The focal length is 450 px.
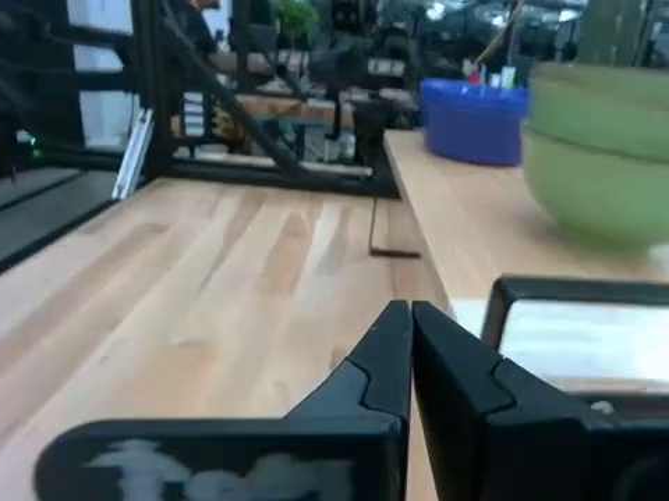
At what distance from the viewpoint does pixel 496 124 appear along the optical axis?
1.137 ft

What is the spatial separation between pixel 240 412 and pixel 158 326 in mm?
128

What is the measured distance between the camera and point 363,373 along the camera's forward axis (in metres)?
0.07

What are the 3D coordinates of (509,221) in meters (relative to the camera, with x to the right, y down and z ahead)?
(0.100, -0.016, 0.250)

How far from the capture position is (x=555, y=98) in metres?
0.19

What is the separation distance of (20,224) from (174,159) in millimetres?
271

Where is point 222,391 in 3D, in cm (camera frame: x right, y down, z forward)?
(-7.7, 9.9, 32.5)

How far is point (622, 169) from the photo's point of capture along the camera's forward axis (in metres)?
0.18

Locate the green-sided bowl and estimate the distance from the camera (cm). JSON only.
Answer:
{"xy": [644, 155], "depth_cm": 17.3}

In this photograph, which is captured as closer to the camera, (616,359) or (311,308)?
(616,359)

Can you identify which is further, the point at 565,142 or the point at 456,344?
the point at 565,142

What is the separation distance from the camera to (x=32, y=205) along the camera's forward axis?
0.64 meters

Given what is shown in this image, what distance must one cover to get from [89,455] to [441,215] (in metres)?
0.24

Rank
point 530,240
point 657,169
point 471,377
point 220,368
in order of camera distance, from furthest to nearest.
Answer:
1. point 220,368
2. point 530,240
3. point 657,169
4. point 471,377

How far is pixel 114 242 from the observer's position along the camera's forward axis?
535 millimetres

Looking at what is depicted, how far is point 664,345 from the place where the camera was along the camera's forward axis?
113 mm

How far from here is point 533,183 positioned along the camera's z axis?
0.736ft
